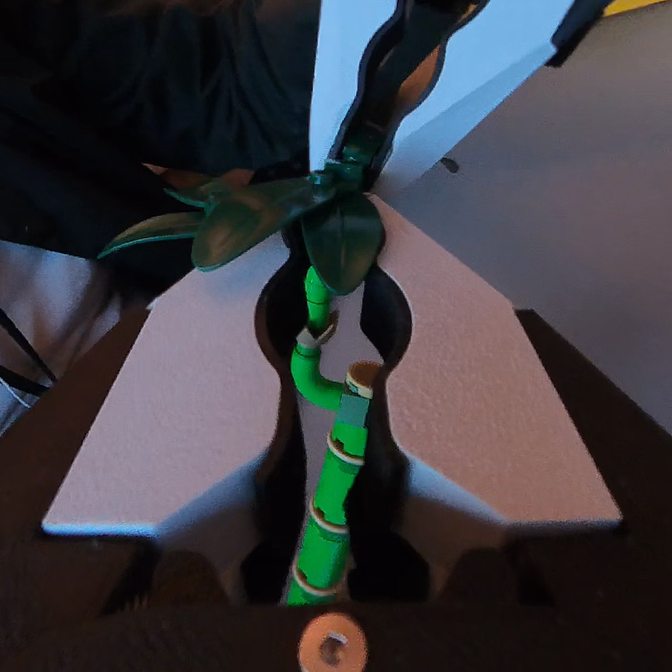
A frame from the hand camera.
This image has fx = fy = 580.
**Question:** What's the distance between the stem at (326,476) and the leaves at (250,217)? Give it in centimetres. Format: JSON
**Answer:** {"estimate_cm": 7.9}

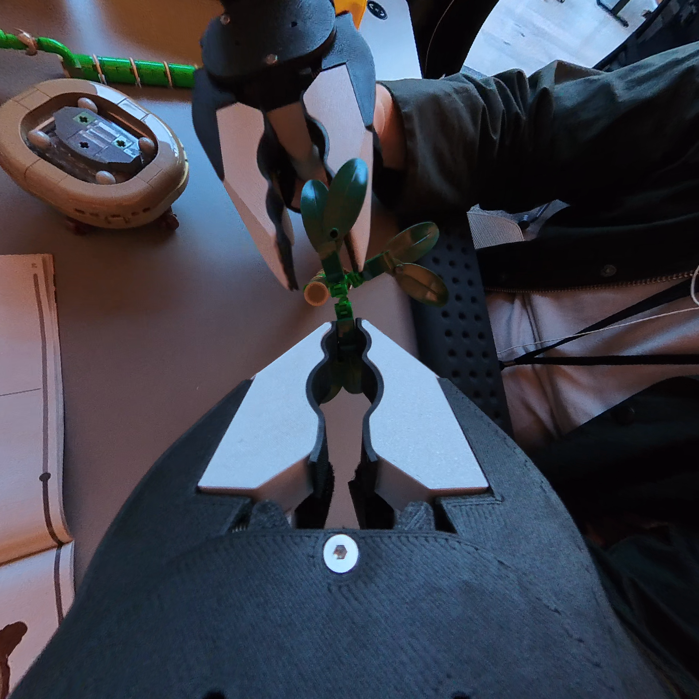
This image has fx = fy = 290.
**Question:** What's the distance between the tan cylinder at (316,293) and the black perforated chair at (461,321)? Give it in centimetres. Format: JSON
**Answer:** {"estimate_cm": 21.7}

